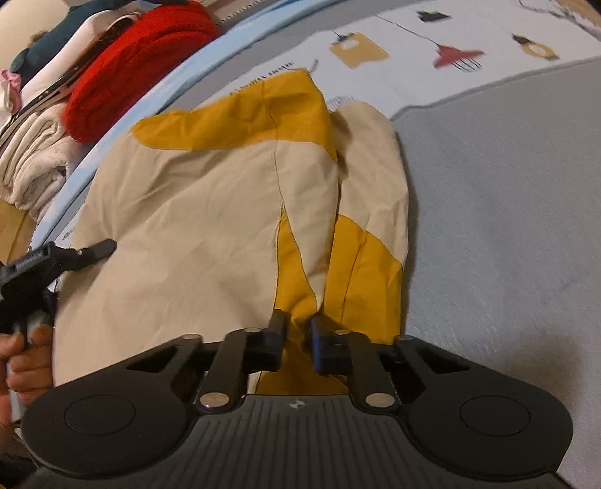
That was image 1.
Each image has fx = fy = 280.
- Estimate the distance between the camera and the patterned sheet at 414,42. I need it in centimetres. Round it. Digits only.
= 29
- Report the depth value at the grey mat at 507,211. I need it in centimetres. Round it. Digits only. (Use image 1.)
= 16
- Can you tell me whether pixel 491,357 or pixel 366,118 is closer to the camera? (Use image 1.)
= pixel 491,357
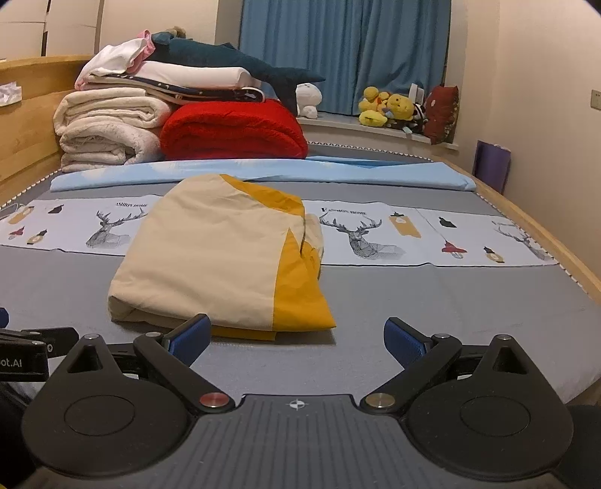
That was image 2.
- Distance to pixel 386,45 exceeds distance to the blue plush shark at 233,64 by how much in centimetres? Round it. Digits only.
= 71
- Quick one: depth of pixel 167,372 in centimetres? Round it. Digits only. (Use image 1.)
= 6
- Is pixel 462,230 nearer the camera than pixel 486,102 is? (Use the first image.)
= yes
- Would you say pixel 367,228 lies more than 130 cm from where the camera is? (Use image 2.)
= no
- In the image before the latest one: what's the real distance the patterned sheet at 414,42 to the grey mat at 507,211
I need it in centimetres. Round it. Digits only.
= 30
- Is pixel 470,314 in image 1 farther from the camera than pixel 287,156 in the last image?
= no
